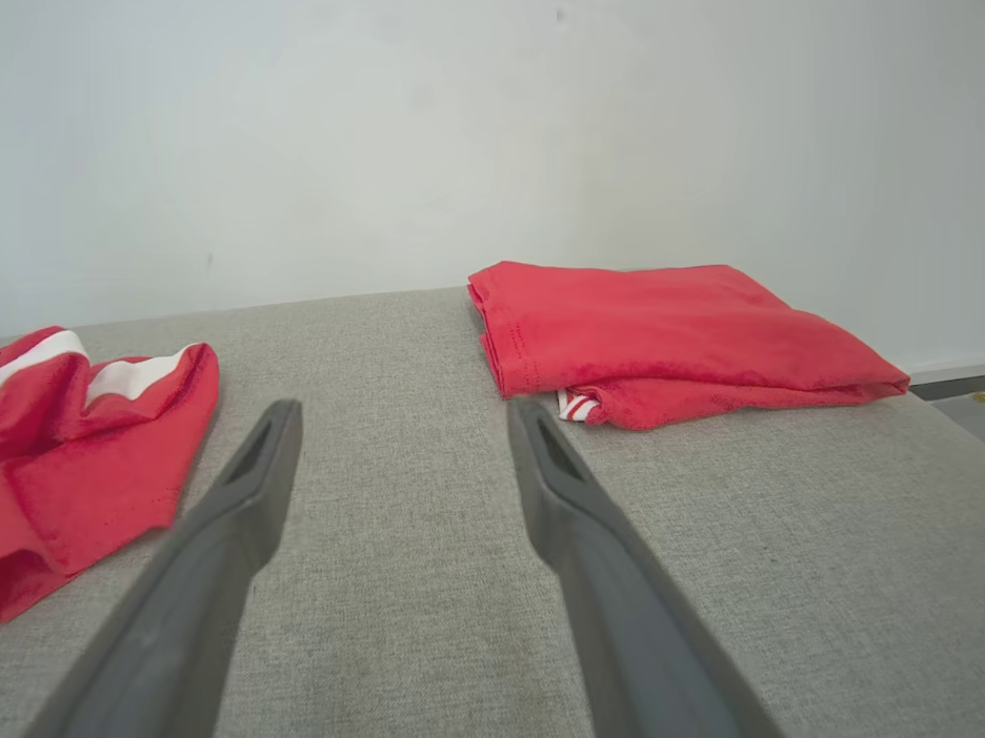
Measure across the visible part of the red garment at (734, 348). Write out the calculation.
Actual size ≈ 21.3 cm
Endpoints: (482, 343), (873, 351)
Apparent size = √((873 − 482)² + (351 − 343)²) = 391 px
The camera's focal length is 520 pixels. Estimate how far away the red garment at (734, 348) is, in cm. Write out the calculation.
Distance from the camera = focal length × actual size ÷ apparent size = 520 × 21.3 ÷ 391 = 28.3 cm
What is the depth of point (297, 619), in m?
0.182
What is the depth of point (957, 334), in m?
0.696
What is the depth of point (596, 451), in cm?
24.2
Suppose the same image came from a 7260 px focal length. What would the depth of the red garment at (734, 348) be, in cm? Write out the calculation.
Distance from the camera = focal length × actual size ÷ apparent size = 7260 × 21.3 ÷ 391 = 395.5 cm
